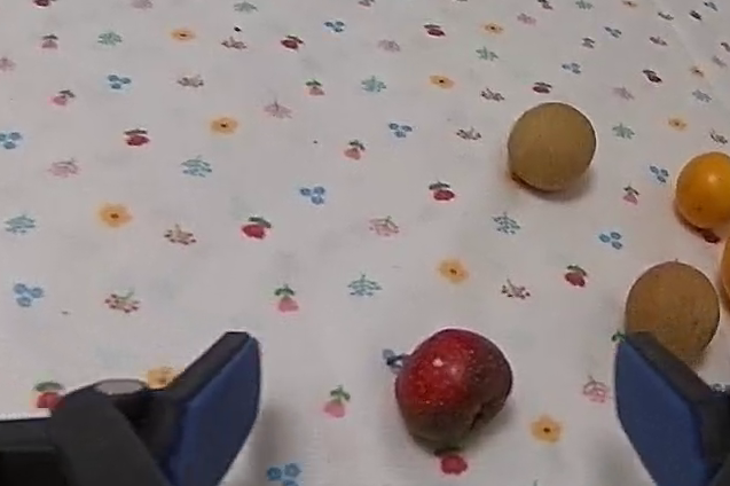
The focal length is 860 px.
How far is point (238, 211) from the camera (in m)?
0.222
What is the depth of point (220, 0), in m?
0.298
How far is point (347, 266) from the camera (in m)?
0.218
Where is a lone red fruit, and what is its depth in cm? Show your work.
Position in the image: (454, 382)
Endpoints: (405, 425), (497, 347)
Size in pixels = √((497 − 405)² + (425 − 347)²) = 121 px
Real size ≈ 2.6 cm
Distance from the camera = focal length × real size / size in pixels = 860 × 2.6 / 121 = 18.5 cm
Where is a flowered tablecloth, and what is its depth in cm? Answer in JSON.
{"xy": [108, 93], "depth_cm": 24.4}
